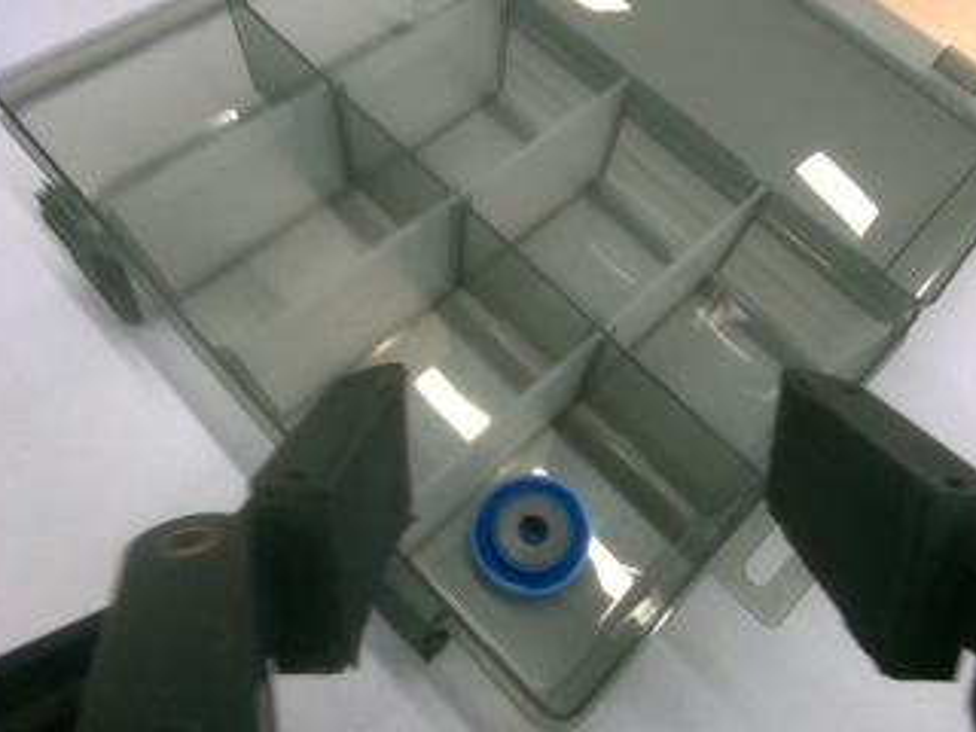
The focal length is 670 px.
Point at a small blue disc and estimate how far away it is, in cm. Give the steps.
Position in the image: (529, 538)
Edge pixels: (490, 494), (574, 578)
Size in pixels = sqrt((574 - 490)**2 + (578 - 494)**2) = 119 px
Real size ~ 2.8 cm
Depth = focal length * real size / size in pixels = 670 * 2.8 / 119 = 15.8 cm
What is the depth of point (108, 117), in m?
0.179
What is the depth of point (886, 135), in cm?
23.5
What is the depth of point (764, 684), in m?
0.159
